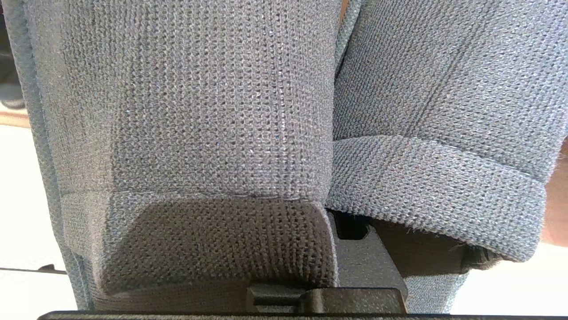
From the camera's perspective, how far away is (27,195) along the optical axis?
2.317 feet

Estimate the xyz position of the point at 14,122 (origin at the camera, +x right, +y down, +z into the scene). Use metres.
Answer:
(-0.738, -0.102, 0.773)

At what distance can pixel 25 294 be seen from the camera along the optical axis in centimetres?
39.1

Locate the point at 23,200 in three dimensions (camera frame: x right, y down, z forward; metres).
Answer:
(-0.646, 0.100, 0.699)

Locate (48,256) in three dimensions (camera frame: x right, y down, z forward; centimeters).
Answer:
(-53.7, 21.8, 64.1)

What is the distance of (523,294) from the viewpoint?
2.160 ft

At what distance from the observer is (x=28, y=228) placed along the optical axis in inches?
26.29

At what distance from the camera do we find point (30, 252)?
2.113 feet

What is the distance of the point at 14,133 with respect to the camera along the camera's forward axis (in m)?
0.785

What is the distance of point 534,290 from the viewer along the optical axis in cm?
66.3

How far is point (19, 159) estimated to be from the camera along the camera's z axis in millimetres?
749

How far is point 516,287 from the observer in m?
0.664
